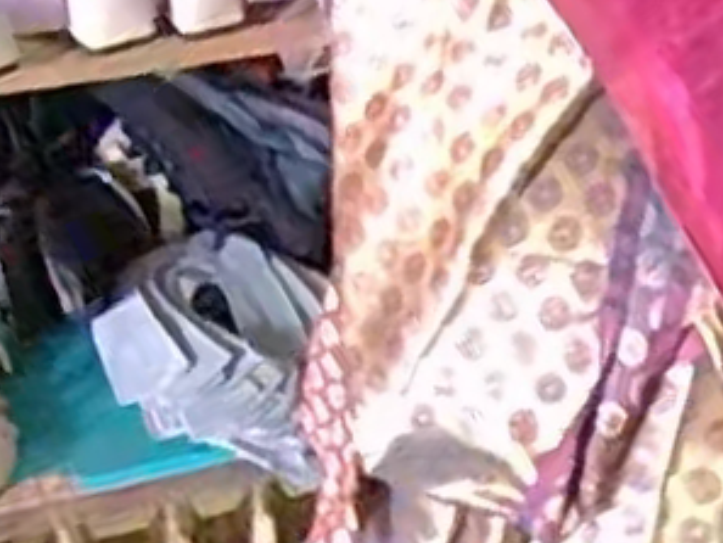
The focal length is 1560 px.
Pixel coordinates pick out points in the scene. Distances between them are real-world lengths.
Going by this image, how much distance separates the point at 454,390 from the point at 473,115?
0.431ft

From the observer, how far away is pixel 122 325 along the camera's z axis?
3.408ft

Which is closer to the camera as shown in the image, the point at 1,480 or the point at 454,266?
the point at 454,266

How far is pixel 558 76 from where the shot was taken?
722 millimetres

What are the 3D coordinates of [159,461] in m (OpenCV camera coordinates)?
(-0.133, 0.125, 1.021)

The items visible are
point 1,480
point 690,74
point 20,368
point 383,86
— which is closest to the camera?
point 690,74

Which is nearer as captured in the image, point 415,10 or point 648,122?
point 648,122

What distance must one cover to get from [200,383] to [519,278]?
0.347 m

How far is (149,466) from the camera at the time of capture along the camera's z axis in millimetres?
1021

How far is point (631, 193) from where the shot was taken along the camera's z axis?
27.69 inches

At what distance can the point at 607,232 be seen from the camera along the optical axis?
0.711m

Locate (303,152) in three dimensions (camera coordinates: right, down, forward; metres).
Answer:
(-0.042, -0.086, 1.129)

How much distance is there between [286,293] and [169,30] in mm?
203

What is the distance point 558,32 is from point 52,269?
1.508ft

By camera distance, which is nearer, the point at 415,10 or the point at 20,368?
the point at 415,10

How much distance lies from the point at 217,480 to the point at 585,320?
79.4 cm

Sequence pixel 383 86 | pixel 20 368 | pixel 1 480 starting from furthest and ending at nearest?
pixel 20 368
pixel 1 480
pixel 383 86

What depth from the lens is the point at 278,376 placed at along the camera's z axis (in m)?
1.004

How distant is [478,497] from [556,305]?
0.105 m

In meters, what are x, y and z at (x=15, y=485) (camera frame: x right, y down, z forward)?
(-0.220, 0.136, 0.987)

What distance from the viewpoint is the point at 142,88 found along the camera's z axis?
110.9cm

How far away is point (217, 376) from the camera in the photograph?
101.3cm

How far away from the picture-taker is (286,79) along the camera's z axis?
3.595ft
